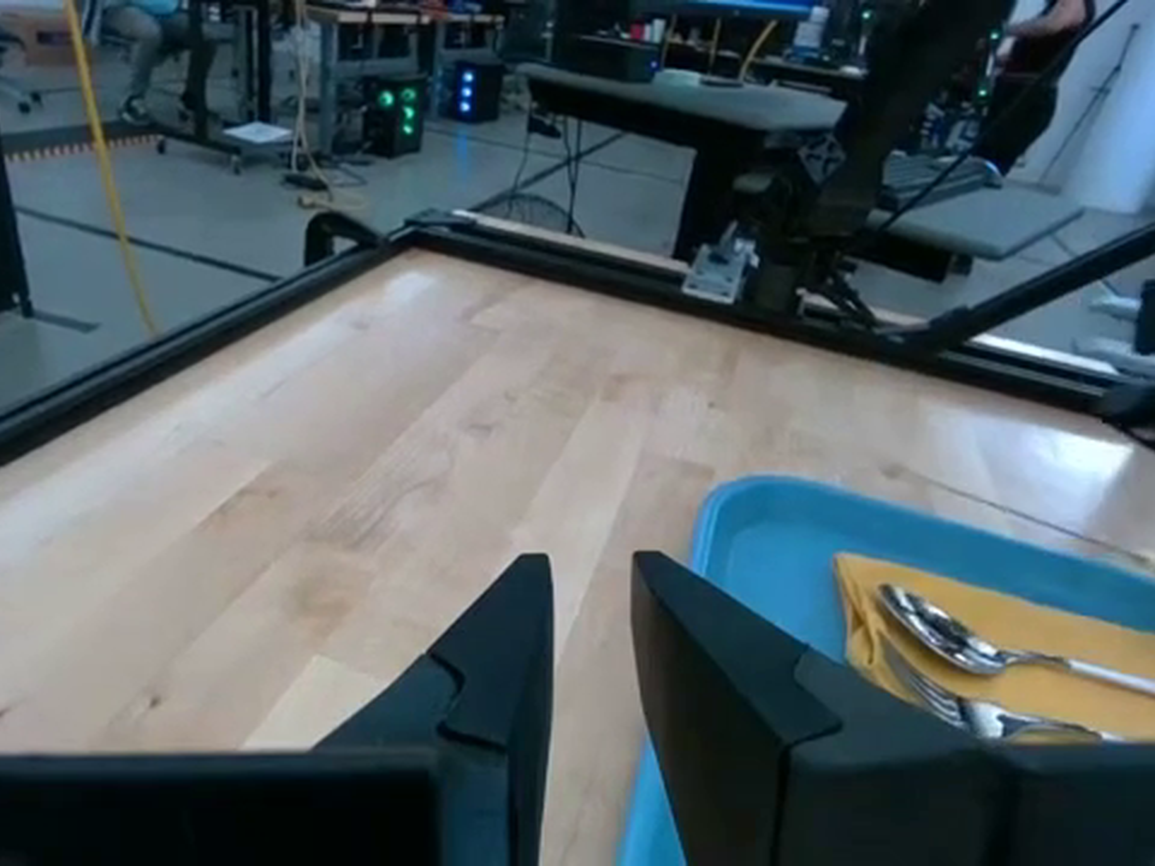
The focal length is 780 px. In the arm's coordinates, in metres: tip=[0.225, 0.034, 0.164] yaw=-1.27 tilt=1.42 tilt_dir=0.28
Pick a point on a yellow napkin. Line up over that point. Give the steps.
Yellow napkin: at (1016, 624)
Going straight down, the gripper lands: below the image
Error right in the image ≈ 0.277 m
Error up in the image ≈ 0.219 m
Image right, in the arm's axes = (cos(yaw), sin(yaw)) = (cos(-1.27), sin(-1.27)) = (0.296, -0.955)
Image up, in the arm's axes = (-sin(yaw), cos(yaw)) = (0.955, 0.296)
Move = error right × image right + error up × image up = 0.277 × (0.296, -0.955) + 0.219 × (0.955, 0.296) = (0.291, -0.200) m
Target = tip + move = (0.225, 0.034) + (0.291, -0.200) = (0.516, -0.166) m
Distance to move = √(0.291² + (-0.200)²) = 0.353 m
Lined up before the move (within 0.02 m)? 0.353 ≥ 0.02, so no
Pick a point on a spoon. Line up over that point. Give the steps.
Spoon: at (942, 633)
Going straight down, the gripper lands: below the image
Error right in the image ≈ 0.223 m
Error up in the image ≈ 0.197 m
Image right, in the arm's axes = (cos(yaw), sin(yaw)) = (cos(-1.27), sin(-1.27)) = (0.296, -0.955)
Image up, in the arm's axes = (-sin(yaw), cos(yaw)) = (0.955, 0.296)
Move = error right × image right + error up × image up = 0.223 × (0.296, -0.955) + 0.197 × (0.955, 0.296) = (0.254, -0.155) m
Target = tip + move = (0.225, 0.034) + (0.254, -0.155) = (0.479, -0.121) m
Distance to move = √(0.254² + (-0.155)²) = 0.298 m
Lined up before the move (within 0.02 m)? 0.298 ≥ 0.02, so no
